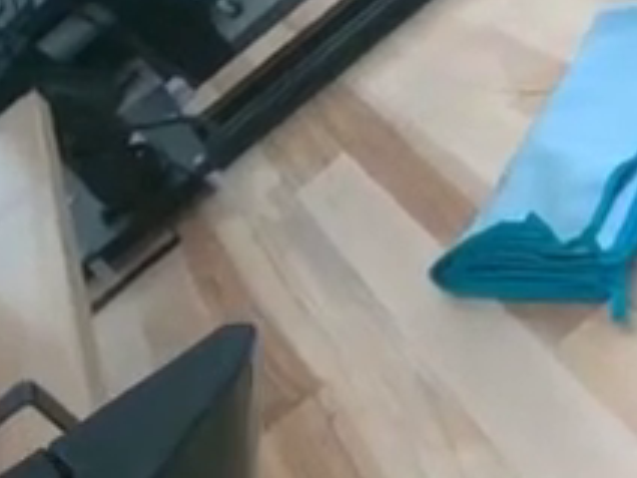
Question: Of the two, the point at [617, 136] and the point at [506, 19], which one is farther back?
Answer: the point at [506, 19]

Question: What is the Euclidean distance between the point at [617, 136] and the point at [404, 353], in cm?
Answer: approx. 15.1 centimeters

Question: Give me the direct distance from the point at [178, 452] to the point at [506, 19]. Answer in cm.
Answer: approx. 61.9 centimeters

